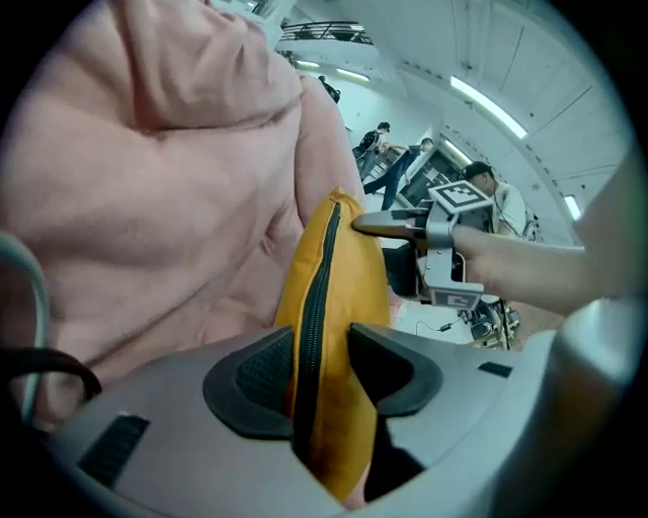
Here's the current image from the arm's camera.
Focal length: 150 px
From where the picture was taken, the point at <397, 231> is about 0.16 m away.
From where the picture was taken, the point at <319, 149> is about 0.26 m away.
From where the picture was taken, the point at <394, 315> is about 0.51 m away.
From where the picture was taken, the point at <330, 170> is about 0.29 m away.
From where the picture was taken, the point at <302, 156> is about 0.25 m away.
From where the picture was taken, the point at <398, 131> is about 2.91 m away.
